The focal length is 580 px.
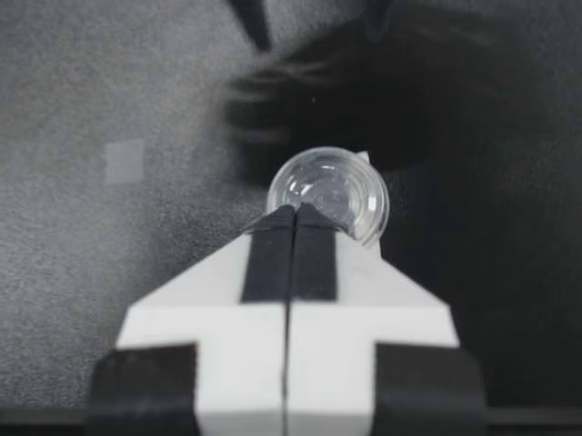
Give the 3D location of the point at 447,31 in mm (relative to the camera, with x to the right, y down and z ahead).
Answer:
(75, -91, 270)

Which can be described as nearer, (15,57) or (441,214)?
(441,214)

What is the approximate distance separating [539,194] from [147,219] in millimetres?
171

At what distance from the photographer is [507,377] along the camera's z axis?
0.734 feet

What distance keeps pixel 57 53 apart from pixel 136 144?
0.07 m

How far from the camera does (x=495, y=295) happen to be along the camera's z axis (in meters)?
0.23

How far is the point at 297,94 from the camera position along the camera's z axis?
27.2 centimetres

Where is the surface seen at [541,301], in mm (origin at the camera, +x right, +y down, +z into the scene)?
(101, 30, 230)

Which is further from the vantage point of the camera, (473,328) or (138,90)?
(138,90)

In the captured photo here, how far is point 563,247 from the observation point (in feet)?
0.77

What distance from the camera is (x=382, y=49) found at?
0.27m

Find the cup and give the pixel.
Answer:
(327, 188)

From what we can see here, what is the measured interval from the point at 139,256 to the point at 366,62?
13.8cm

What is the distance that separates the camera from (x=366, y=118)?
264 millimetres

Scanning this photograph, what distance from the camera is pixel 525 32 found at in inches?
10.42

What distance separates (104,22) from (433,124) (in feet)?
0.58

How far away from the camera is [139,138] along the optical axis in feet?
0.91
